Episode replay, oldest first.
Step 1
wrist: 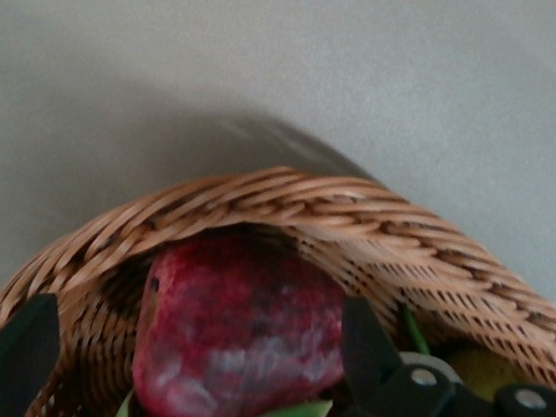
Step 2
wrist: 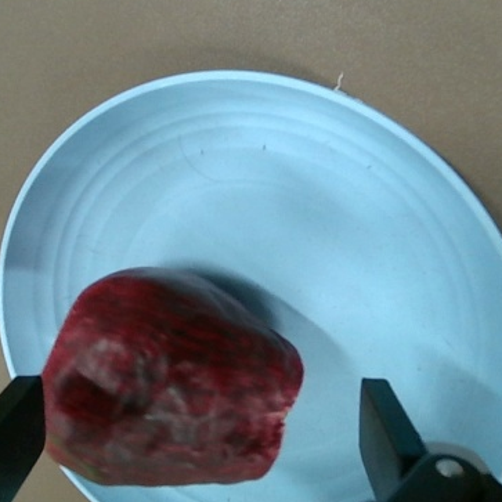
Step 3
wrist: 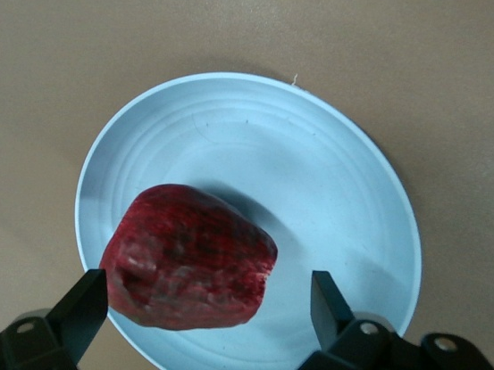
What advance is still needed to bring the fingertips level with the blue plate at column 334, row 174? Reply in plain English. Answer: Along the tool axis, the blue plate at column 334, row 174 sits beyond the tool tip by 0.022 meters.
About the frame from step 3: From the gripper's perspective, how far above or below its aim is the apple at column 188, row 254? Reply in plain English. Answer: Aligning the fingers with the apple at column 188, row 254, as seen in the wrist camera, takes a vertical move of 0.023 meters up.
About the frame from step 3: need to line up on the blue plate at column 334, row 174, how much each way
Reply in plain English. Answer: The alignment correction needed for the blue plate at column 334, row 174 in the gripper's frame is 0.065 meters to the right and 0.053 meters up.
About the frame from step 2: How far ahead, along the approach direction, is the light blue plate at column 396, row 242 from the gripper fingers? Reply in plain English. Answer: Counting only the direction the gripper points, the light blue plate at column 396, row 242 is ahead of the jaw tips by 0.023 meters.
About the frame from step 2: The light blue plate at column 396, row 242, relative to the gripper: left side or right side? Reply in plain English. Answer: Relative to the gripper, the light blue plate at column 396, row 242 is on the right.
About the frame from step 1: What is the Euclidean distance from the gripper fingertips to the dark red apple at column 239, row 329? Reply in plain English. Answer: The distance separating the dark red apple at column 239, row 329 from the fingertips is 0.014 meters.
